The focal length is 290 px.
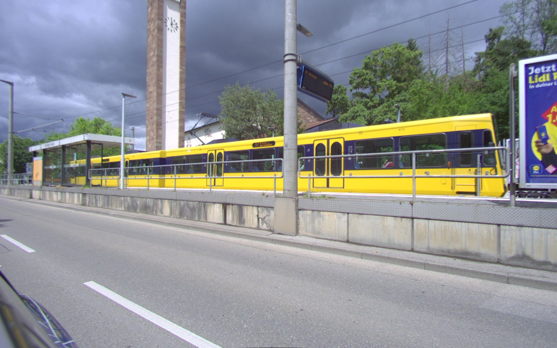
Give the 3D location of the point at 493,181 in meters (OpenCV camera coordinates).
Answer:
(6.68, 0.25, 8.84)

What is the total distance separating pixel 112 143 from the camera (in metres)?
15.4

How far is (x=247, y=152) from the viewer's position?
712 inches

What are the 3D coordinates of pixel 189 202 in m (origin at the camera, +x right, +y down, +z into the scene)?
(-2.65, 0.88, 9.01)

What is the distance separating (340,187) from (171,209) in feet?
21.4

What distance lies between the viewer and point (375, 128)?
11.1m

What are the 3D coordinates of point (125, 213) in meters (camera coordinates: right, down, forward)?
(-5.74, 1.50, 11.15)

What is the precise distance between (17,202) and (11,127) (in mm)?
10021

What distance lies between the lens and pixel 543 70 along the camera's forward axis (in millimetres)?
4176

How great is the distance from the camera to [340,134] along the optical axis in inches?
470

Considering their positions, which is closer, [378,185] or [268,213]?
[268,213]

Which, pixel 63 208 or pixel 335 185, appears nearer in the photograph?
pixel 335 185

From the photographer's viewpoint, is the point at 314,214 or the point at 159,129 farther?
the point at 159,129

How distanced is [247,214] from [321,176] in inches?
89.8

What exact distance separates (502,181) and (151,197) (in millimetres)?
11405

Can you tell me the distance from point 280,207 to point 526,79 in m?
4.86

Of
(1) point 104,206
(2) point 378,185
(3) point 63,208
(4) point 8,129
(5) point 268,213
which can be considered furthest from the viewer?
(4) point 8,129

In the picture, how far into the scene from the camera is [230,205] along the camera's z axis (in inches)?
310

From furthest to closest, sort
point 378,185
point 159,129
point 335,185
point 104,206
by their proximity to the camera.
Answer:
point 159,129 → point 104,206 → point 335,185 → point 378,185

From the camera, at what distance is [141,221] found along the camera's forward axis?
31.5 ft

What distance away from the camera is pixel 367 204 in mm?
5547

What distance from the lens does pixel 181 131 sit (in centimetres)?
4284

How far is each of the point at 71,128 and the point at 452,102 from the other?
194 ft
